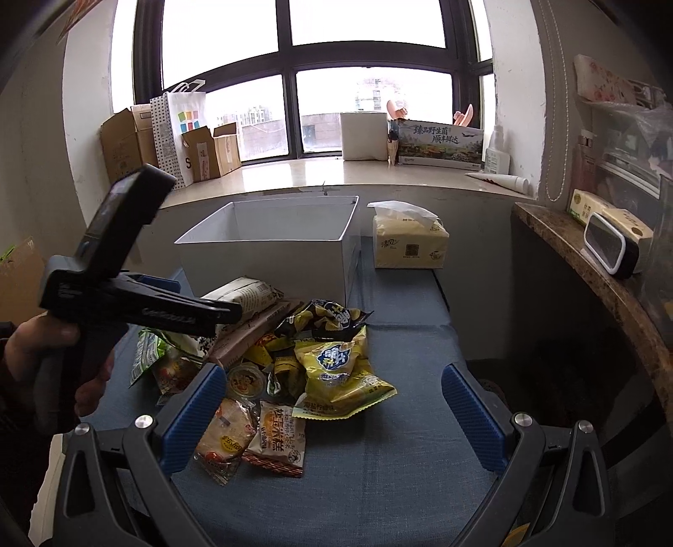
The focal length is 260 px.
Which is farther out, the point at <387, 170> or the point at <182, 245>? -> The point at <387, 170>
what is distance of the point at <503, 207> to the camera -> About 0.508 m
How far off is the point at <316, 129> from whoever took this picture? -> About 0.951 m
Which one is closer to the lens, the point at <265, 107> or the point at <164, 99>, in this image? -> The point at <164, 99>
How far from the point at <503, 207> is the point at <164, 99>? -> About 1.128 m
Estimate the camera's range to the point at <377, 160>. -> About 0.824 m
